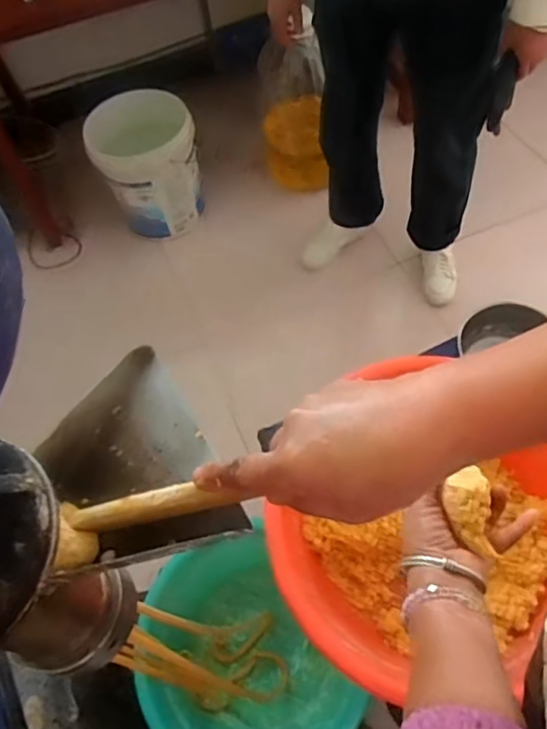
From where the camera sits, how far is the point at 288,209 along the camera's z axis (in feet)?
5.993

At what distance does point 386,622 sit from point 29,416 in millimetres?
998

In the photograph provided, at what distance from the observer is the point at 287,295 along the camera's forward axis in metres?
1.703

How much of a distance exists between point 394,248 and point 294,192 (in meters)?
0.394

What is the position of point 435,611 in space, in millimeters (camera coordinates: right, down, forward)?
(117, 178, 443)

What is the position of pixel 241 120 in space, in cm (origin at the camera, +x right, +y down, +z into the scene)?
(-11.2, -85.0, 208.9)

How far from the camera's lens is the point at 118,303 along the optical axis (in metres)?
1.623

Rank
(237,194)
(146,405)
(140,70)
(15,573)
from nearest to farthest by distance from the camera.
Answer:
1. (15,573)
2. (146,405)
3. (237,194)
4. (140,70)

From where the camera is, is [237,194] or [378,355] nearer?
[378,355]

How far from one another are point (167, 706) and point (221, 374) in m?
0.734

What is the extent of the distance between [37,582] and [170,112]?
1540mm

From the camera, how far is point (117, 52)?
6.860 feet

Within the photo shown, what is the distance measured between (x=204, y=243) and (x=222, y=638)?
105.6 centimetres

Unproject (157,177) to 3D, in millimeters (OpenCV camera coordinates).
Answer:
(-311, -501, 1614)

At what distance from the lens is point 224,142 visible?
2.055 metres

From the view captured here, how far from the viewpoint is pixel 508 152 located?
180.8 cm

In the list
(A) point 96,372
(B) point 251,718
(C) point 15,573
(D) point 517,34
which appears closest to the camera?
(C) point 15,573

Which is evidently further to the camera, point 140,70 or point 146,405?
point 140,70

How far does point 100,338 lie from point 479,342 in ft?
3.142

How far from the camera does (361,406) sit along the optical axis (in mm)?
325

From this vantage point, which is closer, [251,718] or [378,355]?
[251,718]

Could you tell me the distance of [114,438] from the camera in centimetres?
44.9

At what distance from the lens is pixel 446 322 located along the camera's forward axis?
5.121 ft
